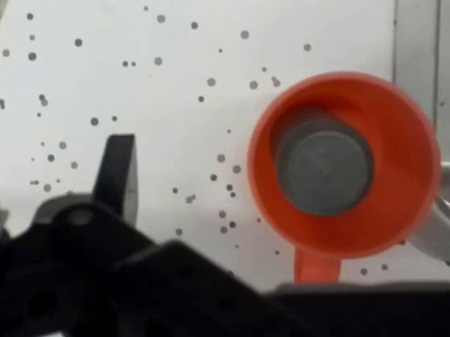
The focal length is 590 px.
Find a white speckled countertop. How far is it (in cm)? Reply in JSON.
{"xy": [134, 5], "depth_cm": 23.1}
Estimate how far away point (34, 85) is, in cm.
23.7
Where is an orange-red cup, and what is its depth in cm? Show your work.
Position in the image: (406, 175)
Edges: (259, 211), (431, 126)
Apparent size = √((431 - 259)² + (211 - 126)²) = 192 px
Real size ≈ 5.8 cm
Distance = focal length · real size / apparent size = 590 · 5.8 / 192 = 17.8 cm
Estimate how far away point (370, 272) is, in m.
0.229
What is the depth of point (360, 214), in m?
0.196
